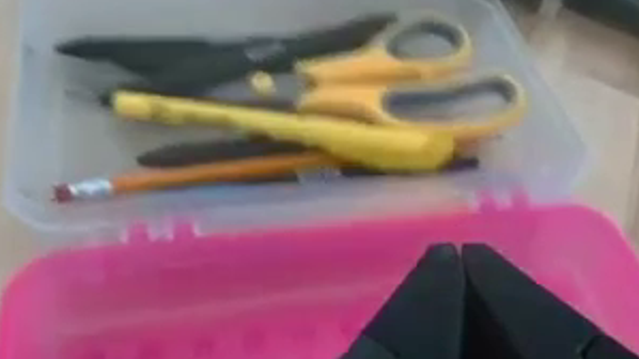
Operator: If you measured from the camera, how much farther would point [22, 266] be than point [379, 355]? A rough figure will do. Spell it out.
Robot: Eighteen centimetres.
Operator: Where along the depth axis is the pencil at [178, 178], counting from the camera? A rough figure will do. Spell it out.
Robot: Twenty-eight centimetres.
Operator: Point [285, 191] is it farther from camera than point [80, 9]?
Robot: No.
